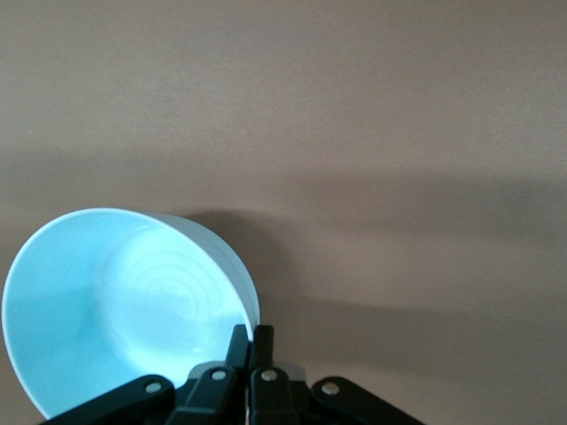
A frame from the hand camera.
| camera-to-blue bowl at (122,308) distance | 0.20 m |
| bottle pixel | No bottle visible |
